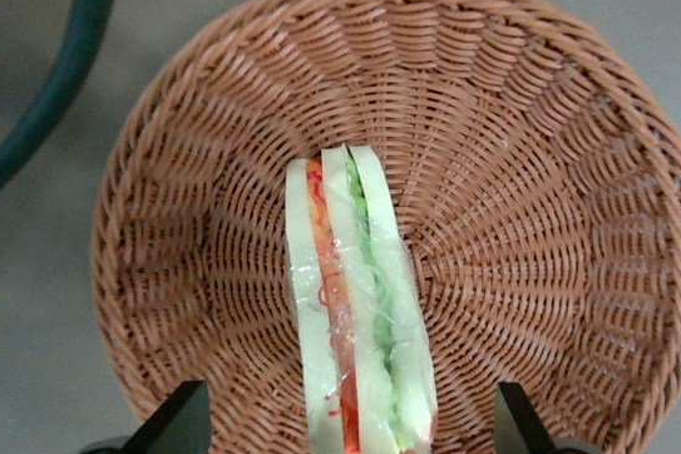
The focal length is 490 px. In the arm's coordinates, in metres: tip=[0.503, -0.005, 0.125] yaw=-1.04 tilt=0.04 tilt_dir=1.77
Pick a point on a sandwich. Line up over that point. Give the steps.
Sandwich: at (359, 321)
Spot straight below the gripper: (360, 368)
Gap right in the image ≈ -0.001 m
Gap up in the image ≈ 0.014 m
Image right, in the arm's axes = (cos(yaw), sin(yaw)) = (cos(-1.04), sin(-1.04)) = (0.506, -0.862)
Image up, in the arm's axes = (-sin(yaw), cos(yaw)) = (0.862, 0.506)
Move = gap right · image right + gap up · image up = -0.001 · (0.506, -0.862) + 0.014 · (0.862, 0.506) = (0.012, 0.008) m
New position = tip + move = (0.503, -0.005) + (0.012, 0.008) = (0.515, 0.003) m
Distance to move = √(0.012² + 0.008²) = 0.014 m
Lined up already (within 0.02 m)? 0.014 < 0.02, so yes
